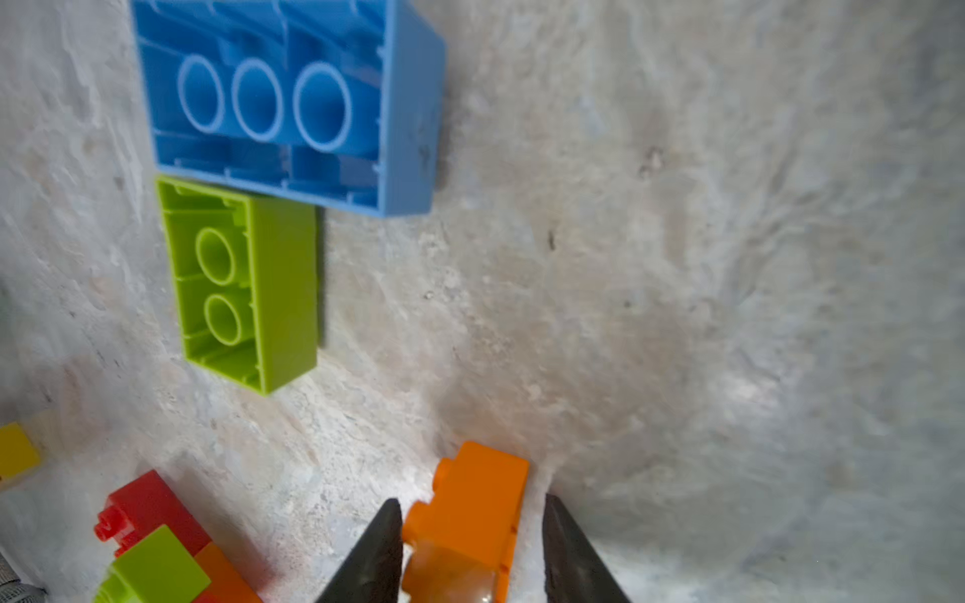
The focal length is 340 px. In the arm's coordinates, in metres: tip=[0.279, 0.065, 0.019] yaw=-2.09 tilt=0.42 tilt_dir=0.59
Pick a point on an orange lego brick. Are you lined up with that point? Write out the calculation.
Orange lego brick: pixel (480, 469)
Spot straight below the gripper: (470, 512)
Error right in the picture ≈ 0.003 m
Error up in the picture ≈ 0.013 m
Picture right, in the arm's axes = (cos(yaw), sin(yaw)) = (cos(-2.09), sin(-2.09)) = (-0.496, -0.868)
Picture up, in the arm's axes = (-sin(yaw), cos(yaw)) = (0.868, -0.496)
Move = error right × picture right + error up × picture up = 0.003 × (-0.496, -0.868) + 0.013 × (0.868, -0.496) = (0.010, -0.009) m
Goal = tip + move = (0.279, 0.065) + (0.010, -0.009) = (0.289, 0.056) m
Length of the move = √(0.010² + (-0.009)²) = 0.013 m
Lined up (within 0.02 m)? 0.013 < 0.02, so yes
